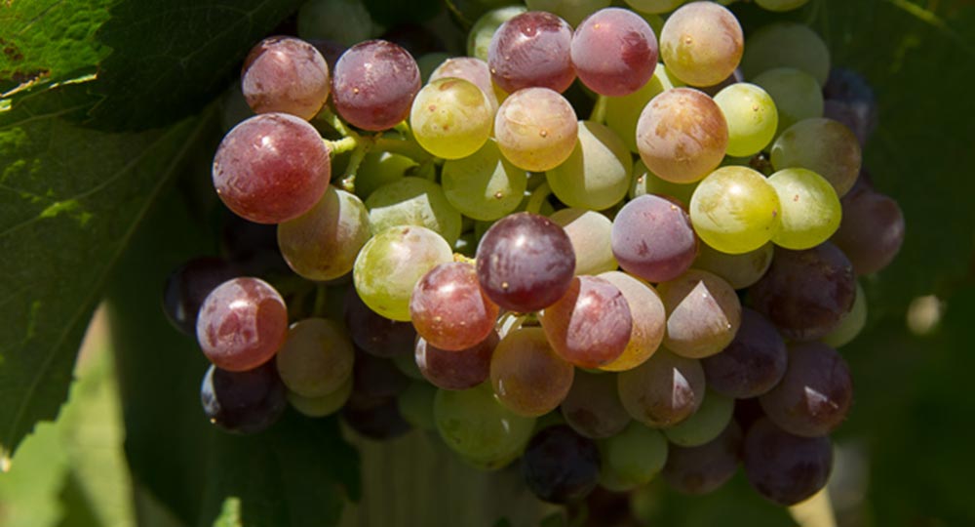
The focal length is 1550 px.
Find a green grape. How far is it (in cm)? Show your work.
Location: (481, 426)
Edges: (434, 401), (523, 449)
Apparent span = √((523 - 434)² + (449 - 401)²) = 101 px
Actual span ≈ 1.7 cm
Depth = focal length · actual span / apparent span = 1550 · 1.7 / 101 = 26.1 cm
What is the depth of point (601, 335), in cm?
22.2
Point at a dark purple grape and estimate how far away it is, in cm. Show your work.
Location: (806, 291)
Edges: (761, 313), (852, 266)
Apparent span = √((852 - 761)² + (313 - 266)²) = 102 px
Actual span ≈ 1.6 cm
Depth = focal length · actual span / apparent span = 1550 · 1.6 / 102 = 24.3 cm
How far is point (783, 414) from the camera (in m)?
0.256
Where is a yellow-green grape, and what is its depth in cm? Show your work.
Location: (397, 267)
Edges: (365, 302), (431, 230)
Apparent span = √((431 - 365)² + (302 - 230)²) = 98 px
Actual span ≈ 1.5 cm
Depth = focal length · actual span / apparent span = 1550 · 1.5 / 98 = 23.7 cm
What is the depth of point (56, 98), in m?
0.249
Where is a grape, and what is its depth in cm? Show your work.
Location: (271, 168)
Edges: (214, 185), (328, 151)
Apparent span = √((328 - 214)² + (185 - 151)²) = 119 px
Actual span ≈ 1.7 cm
Depth = focal length · actual span / apparent span = 1550 · 1.7 / 119 = 22.1 cm
